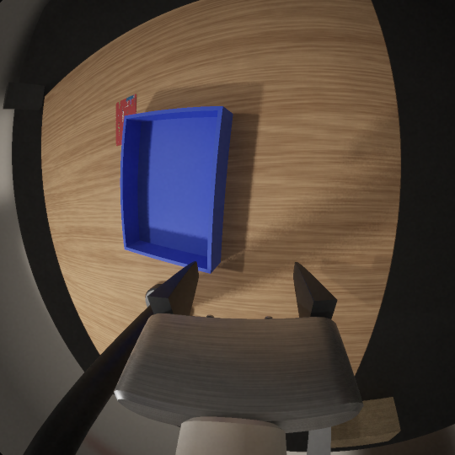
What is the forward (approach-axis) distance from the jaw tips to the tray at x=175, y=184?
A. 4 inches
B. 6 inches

B

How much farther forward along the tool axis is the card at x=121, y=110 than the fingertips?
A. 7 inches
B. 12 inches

A

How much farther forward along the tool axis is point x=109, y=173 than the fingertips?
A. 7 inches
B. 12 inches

A

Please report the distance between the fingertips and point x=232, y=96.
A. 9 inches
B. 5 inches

A

